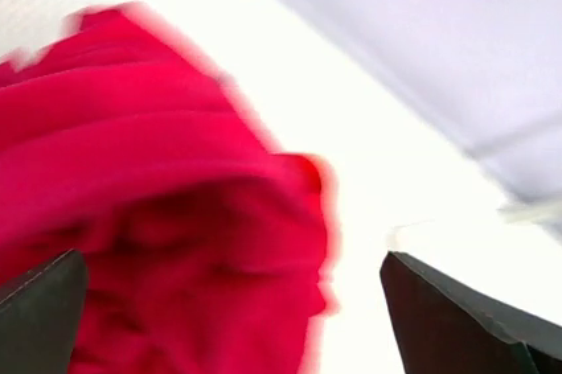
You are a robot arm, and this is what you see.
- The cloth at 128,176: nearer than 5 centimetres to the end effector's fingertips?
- no
